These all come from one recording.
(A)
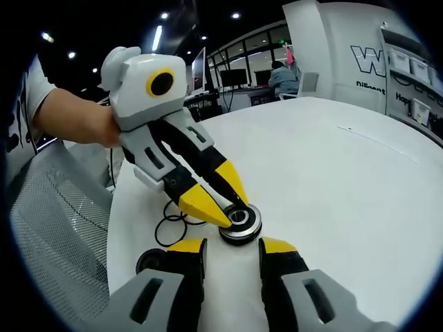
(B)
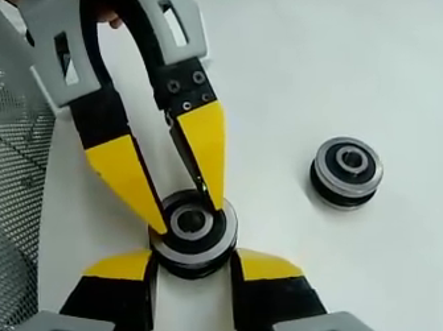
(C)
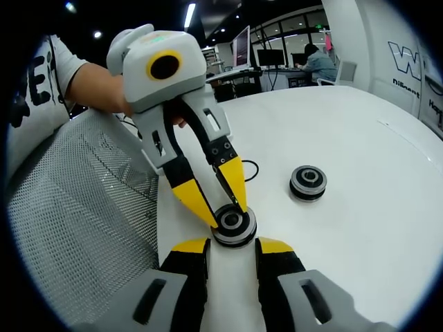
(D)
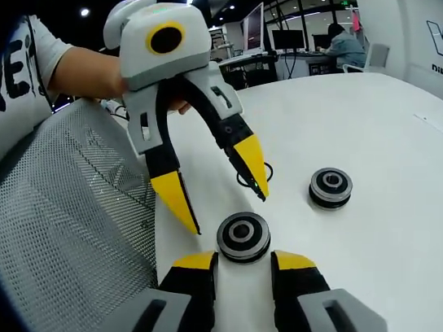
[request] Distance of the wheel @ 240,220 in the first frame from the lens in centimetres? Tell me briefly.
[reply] Roughly 13 centimeters.
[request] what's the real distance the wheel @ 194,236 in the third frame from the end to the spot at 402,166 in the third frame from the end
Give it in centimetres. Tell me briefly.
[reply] Roughly 14 centimeters in a straight line.
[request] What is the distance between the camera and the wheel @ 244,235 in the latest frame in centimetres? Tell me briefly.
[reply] Around 12 centimeters.
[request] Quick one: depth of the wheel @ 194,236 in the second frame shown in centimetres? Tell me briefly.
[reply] Approximately 12 centimeters.
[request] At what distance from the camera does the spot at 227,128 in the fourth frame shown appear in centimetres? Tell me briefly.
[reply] Approximately 13 centimeters.
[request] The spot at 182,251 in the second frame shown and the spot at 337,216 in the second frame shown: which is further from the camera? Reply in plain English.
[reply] Looks like the spot at 337,216 in the second frame shown.
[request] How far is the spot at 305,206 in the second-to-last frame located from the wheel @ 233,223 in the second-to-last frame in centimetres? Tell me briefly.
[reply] Roughly 8 centimeters in a straight line.
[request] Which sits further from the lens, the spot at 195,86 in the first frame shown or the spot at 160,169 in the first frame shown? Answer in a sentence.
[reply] It would be the spot at 195,86 in the first frame shown.
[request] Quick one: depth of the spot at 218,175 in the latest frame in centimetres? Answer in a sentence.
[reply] It's about 22 centimeters away.
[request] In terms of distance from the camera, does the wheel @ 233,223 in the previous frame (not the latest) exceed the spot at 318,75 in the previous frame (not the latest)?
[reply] no
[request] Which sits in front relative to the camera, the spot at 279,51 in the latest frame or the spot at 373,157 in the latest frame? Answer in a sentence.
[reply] The spot at 373,157 in the latest frame is in front.
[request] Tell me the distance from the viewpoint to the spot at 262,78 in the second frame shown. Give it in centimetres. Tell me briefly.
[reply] About 24 centimeters from the camera.
